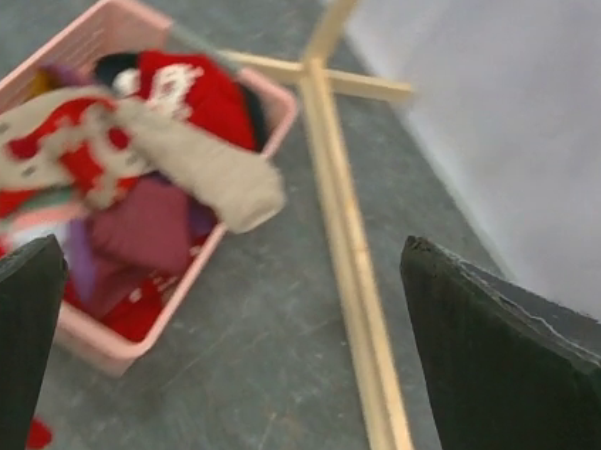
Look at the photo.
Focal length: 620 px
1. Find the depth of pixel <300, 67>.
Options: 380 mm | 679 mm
679 mm
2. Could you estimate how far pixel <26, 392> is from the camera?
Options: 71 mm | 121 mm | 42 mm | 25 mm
121 mm
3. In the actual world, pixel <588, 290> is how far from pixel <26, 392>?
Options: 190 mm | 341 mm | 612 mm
612 mm
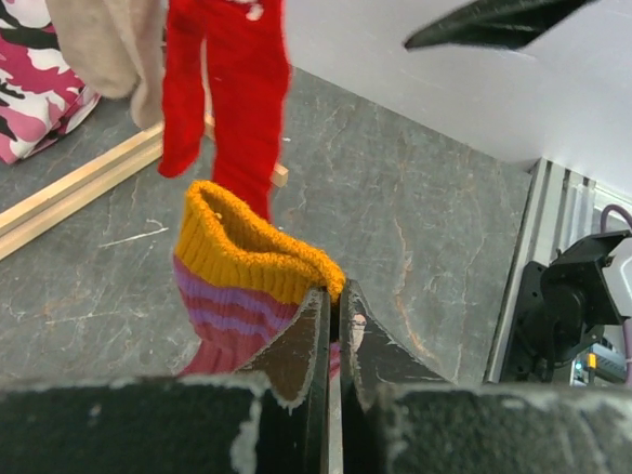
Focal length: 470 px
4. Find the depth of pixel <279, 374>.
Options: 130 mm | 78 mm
78 mm
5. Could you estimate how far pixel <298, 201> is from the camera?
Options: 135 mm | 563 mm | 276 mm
563 mm
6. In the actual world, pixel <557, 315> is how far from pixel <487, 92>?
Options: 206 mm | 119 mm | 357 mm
357 mm
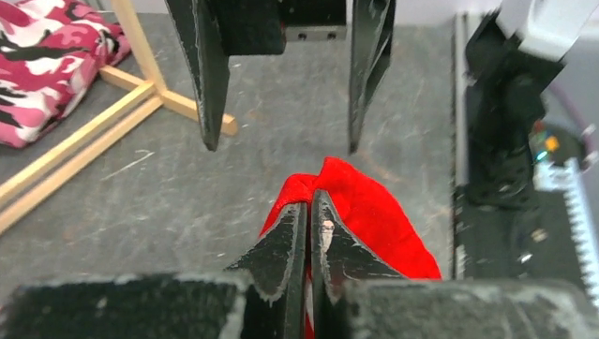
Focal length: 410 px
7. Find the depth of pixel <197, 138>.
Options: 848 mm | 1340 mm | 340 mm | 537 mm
537 mm
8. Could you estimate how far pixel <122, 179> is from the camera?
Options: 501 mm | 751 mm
501 mm
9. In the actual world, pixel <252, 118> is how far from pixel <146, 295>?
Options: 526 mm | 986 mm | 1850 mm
526 mm
